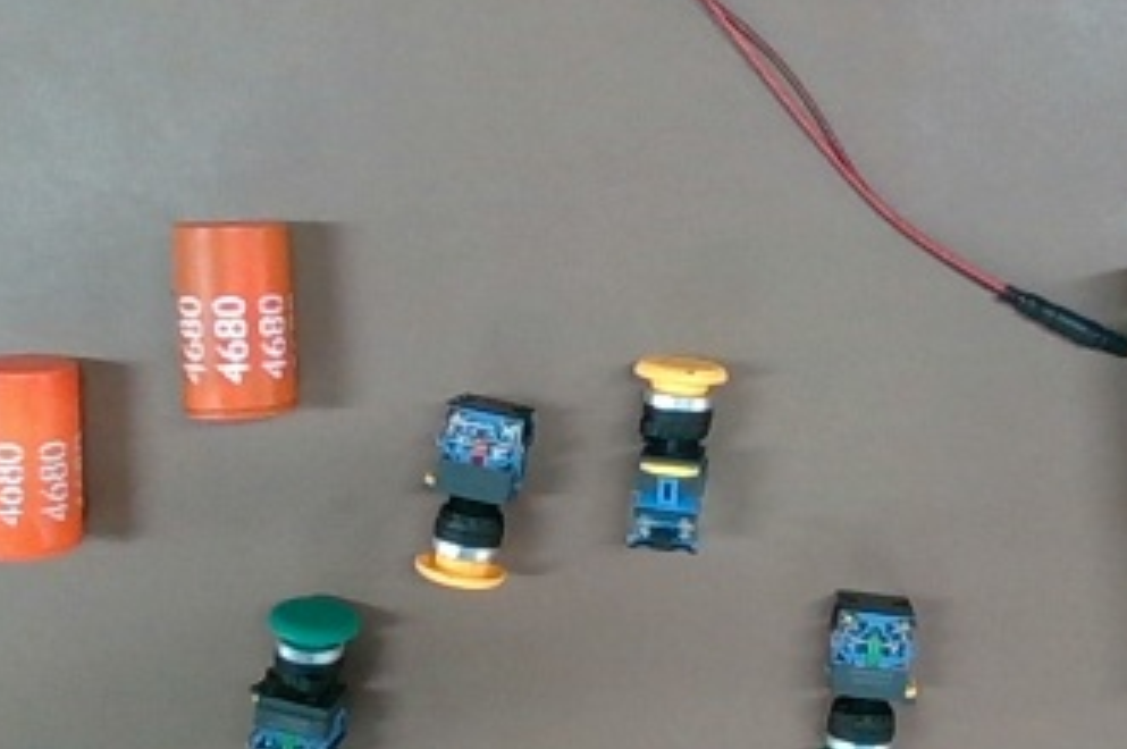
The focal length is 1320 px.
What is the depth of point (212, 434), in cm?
58.1
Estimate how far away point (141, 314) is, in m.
0.572
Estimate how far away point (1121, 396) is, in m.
0.567
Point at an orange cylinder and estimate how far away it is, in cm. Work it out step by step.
Location: (22, 406)
Endpoints: (16, 355), (23, 559)
Size in the image = sqrt((23 - 16)^2 + (559 - 355)^2) = 204 px
Physical size ≈ 8.6 cm
Distance = focal length * physical size / size in the image = 1320 * 8.6 / 204 = 55.6 cm
